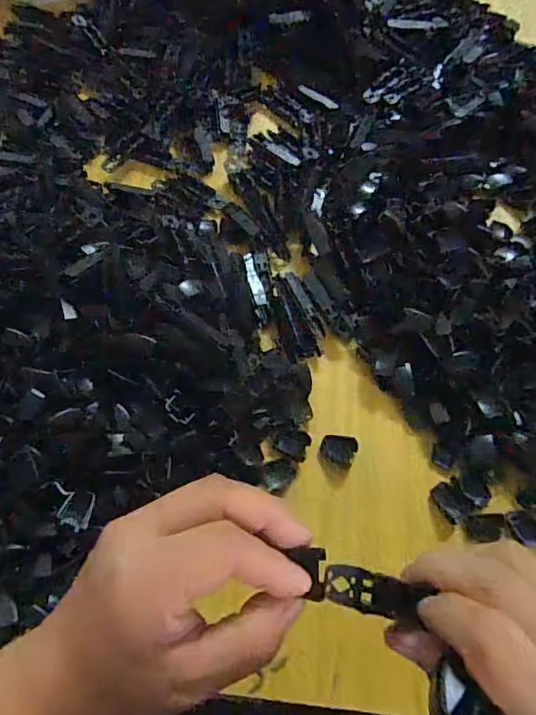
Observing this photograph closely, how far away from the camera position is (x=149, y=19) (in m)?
0.506

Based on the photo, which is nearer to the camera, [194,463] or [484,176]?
[194,463]

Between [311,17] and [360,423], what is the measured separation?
420mm

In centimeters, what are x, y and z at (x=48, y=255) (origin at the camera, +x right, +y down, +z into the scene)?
(-16.8, -7.9, 36.3)

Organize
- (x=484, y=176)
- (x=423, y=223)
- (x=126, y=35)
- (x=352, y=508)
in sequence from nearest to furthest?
1. (x=352, y=508)
2. (x=423, y=223)
3. (x=484, y=176)
4. (x=126, y=35)

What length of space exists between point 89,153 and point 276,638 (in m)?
0.425

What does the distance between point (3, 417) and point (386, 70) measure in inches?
18.56

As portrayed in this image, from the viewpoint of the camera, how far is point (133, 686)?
18.5cm

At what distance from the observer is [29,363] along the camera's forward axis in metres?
0.327

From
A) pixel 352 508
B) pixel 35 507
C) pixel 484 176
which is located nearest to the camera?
pixel 35 507

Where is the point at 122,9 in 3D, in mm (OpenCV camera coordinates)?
(-168, -404, 524)

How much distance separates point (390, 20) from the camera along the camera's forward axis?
1.650 ft

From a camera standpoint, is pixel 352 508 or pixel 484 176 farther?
pixel 484 176

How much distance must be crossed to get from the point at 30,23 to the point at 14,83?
11.1 cm

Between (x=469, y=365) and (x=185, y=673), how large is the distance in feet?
0.844

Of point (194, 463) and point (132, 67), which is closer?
point (194, 463)

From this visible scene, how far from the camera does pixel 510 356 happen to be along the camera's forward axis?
36.4cm

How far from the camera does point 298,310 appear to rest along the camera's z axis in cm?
38.3

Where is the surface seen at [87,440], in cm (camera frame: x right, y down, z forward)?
(-11.6, 5.2, 31.7)

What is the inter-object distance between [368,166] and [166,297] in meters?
0.223

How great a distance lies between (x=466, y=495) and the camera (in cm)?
34.5

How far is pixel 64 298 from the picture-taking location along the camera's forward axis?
1.143 feet

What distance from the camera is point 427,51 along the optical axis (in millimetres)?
504
